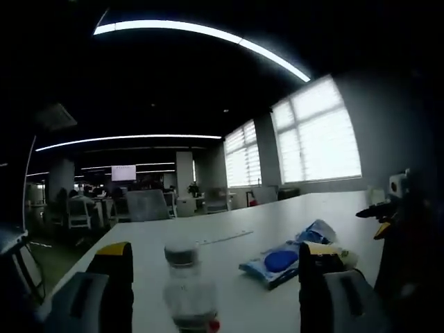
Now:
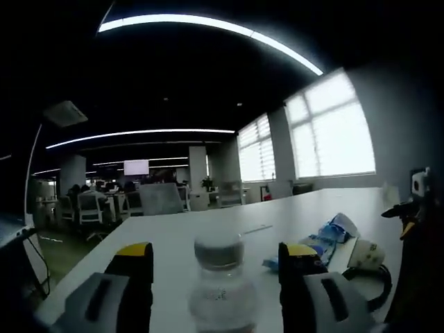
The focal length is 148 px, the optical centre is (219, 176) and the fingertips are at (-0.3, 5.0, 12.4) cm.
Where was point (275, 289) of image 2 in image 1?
[246, 291]
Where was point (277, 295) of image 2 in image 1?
[249, 295]
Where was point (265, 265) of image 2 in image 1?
[240, 268]
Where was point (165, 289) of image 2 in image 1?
[148, 289]
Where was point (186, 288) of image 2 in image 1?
[162, 286]
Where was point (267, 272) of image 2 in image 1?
[242, 275]
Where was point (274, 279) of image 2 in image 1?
[247, 282]
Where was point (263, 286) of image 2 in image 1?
[236, 288]
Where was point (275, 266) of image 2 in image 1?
[250, 269]
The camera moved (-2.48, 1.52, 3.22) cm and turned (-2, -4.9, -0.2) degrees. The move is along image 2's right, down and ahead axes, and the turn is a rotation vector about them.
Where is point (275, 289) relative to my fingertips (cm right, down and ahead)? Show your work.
Same point in image 1: (246, 291)
Lens distortion: too large to triangulate
Estimated depth ≈ 20.4 cm
Right of the camera ≈ 10.5 cm
Down from the camera ≈ 21.4 cm
Offset = (right, down, depth) − fingertips = (10.5, 21.4, 20.4) − (-0.3, 5.0, 12.4) = (10.8, 16.4, 8.0) cm
Would closing now pinch that exact spot? no
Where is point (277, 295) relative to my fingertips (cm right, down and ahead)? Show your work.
Same point in image 1: (249, 295)
Lens distortion: too large to triangulate
Estimated depth ≈ 18.7 cm
Right of the camera ≈ 10.4 cm
Down from the camera ≈ 21.4 cm
Offset = (right, down, depth) − fingertips = (10.4, 21.4, 18.7) − (-0.3, 5.0, 12.4) = (10.7, 16.4, 6.3) cm
Would closing now pinch that exact spot? no
